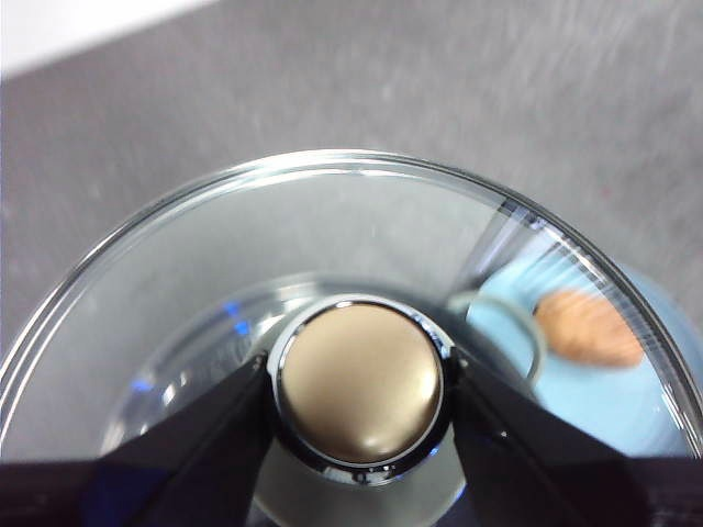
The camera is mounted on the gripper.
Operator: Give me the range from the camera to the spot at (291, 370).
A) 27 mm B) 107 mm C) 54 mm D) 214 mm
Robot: B) 107 mm
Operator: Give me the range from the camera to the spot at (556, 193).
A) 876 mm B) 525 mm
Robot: B) 525 mm
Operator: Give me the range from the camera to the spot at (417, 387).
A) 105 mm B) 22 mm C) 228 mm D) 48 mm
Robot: A) 105 mm
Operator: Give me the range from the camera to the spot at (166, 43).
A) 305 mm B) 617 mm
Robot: B) 617 mm
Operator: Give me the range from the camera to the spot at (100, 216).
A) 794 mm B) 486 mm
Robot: B) 486 mm
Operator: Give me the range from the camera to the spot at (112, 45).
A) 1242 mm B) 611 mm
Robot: B) 611 mm
